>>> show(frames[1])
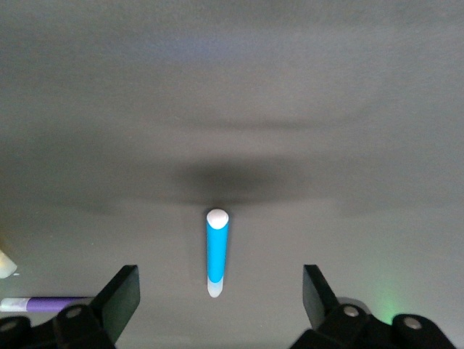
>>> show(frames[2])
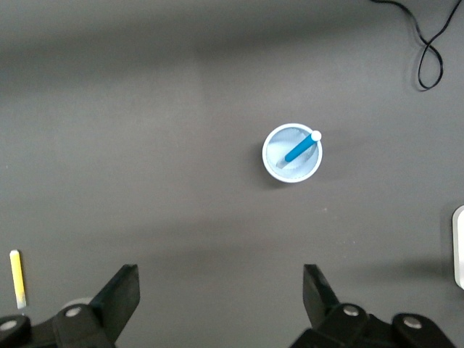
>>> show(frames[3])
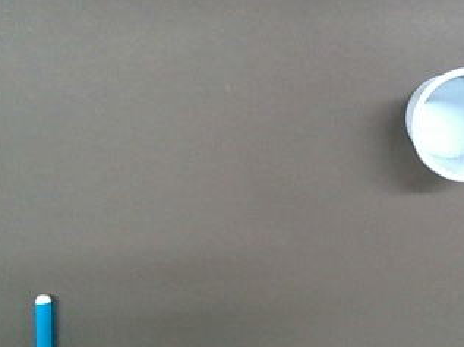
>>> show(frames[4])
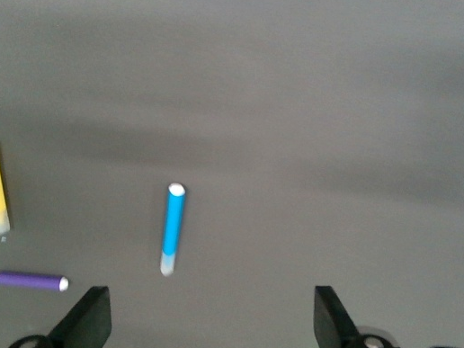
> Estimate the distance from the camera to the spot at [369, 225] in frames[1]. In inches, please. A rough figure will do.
About 8 in.
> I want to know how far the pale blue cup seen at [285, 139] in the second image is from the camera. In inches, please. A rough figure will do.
About 20 in.
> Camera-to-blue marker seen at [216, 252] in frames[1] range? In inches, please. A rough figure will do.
About 9 in.
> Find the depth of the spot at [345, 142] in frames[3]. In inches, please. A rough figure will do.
About 21 in.
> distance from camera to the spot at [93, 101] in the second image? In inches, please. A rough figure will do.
About 22 in.
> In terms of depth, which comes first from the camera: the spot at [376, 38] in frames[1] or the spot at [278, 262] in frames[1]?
The spot at [376, 38] in frames[1].
